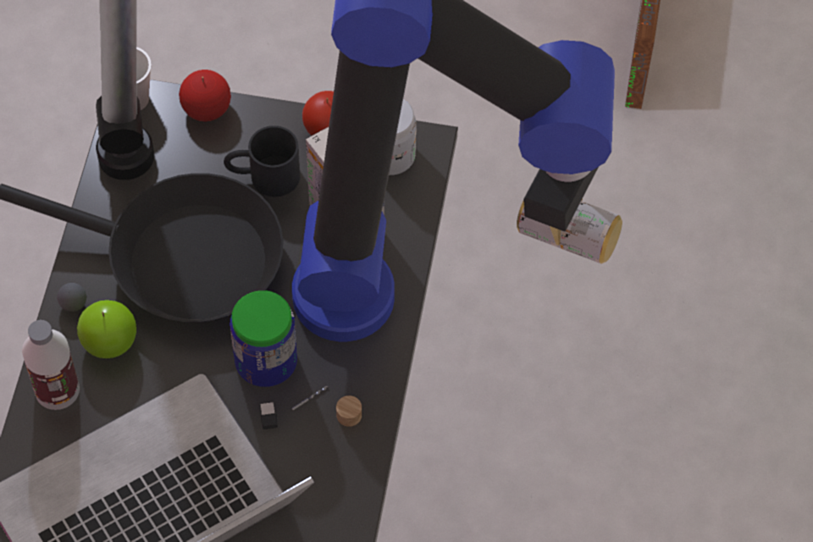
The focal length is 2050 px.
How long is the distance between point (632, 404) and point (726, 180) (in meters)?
0.534

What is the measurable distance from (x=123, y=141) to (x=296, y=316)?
1.133 ft

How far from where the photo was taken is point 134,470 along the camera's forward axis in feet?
8.805

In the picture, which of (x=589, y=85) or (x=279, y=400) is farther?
(x=279, y=400)

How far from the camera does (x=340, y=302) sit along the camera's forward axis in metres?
2.726

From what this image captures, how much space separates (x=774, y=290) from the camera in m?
3.887

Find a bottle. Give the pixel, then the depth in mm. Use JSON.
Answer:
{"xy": [50, 366], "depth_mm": 2640}

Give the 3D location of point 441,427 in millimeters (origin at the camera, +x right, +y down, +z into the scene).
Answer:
(64, 285, 3733)

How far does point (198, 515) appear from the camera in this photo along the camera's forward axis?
265.3 centimetres

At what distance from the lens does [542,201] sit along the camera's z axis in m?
2.460

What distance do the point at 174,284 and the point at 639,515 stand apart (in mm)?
1174

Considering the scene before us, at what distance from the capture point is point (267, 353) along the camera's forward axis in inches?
105.31

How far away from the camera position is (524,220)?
260.5cm

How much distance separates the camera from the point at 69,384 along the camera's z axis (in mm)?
2705

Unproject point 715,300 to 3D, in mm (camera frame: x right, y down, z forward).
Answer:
(584, 55, 3875)

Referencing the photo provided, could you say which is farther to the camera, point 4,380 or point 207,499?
point 4,380

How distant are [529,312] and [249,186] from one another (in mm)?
1102

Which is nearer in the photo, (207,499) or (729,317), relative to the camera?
(207,499)

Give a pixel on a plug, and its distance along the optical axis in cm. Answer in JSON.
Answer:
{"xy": [268, 417], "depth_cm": 272.7}
